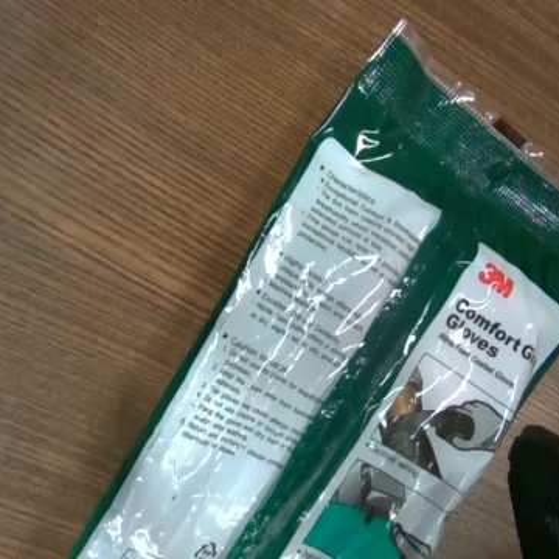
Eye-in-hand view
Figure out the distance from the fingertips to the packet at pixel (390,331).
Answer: 4.2 in.
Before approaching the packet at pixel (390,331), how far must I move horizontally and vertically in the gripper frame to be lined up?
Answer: 2.1 in to the right, 1.0 in down.
